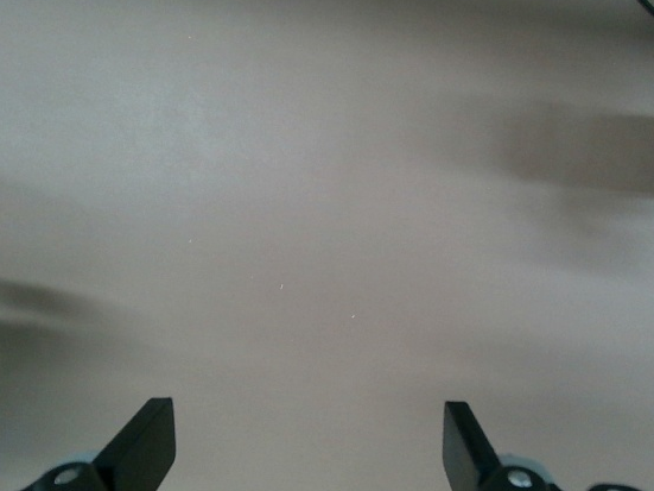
Operator: Report the depth value at the spot at pixel (133, 298). Measure in centimeters. No need to be exact.
Robot: 60
Operator: Distance between the spot at pixel (565, 7) and the spot at pixel (402, 440) please
Measure in centimeters. No need to be exact.
Robot: 57
Operator: Estimate how far from the lens the spot at pixel (495, 221) is. Measure in centimeters. No need to be exact.
Robot: 56
Operator: How distant is the spot at pixel (133, 298) from the spot at pixel (495, 221) (centimeters)? No need to be exact.
Robot: 47
Operator: Please tell me the depth of the spot at pixel (431, 429) as seen from the camera. Measure in centimeters. No need to be exact.
Robot: 58
Operator: What depth does the camera see the spot at pixel (565, 7) at (centimeters)? No need to be exact.
Robot: 54
